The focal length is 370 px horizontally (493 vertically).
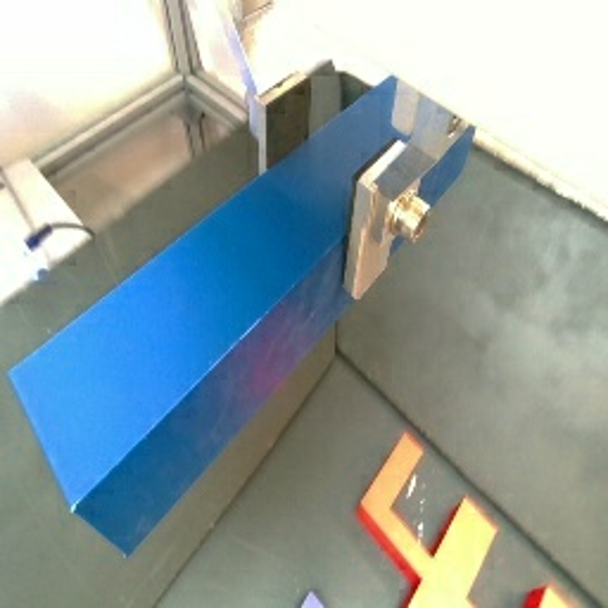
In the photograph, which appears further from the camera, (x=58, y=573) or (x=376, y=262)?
(x=58, y=573)

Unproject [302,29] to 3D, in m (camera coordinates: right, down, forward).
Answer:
(0.008, -0.292, 0.518)

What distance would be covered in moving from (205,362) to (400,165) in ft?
0.264

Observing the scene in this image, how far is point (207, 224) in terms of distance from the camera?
0.142 meters

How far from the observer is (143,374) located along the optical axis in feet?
0.366

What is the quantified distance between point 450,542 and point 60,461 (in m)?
0.301

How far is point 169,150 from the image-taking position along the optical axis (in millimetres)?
723

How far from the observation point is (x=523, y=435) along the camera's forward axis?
12.93 inches

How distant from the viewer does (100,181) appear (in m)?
0.641

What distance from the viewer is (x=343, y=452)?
14.49 inches

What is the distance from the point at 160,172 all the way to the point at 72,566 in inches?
22.74

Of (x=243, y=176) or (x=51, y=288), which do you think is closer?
(x=51, y=288)

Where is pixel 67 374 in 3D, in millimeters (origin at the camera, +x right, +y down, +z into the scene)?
(-69, 15, 111)

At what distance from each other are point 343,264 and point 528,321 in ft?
0.832

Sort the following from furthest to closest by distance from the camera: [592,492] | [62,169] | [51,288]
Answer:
[62,169]
[592,492]
[51,288]

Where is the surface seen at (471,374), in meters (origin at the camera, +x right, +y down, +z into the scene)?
(0.164, 0.047, 0.347)

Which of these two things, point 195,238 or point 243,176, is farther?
point 243,176

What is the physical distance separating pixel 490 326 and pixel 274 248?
0.276 m

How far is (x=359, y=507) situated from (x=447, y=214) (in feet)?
0.705

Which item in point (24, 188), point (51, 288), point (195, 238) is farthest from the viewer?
point (24, 188)

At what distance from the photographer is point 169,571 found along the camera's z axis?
30.5 centimetres

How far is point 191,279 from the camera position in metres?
0.129

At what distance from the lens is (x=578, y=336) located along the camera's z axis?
0.995ft
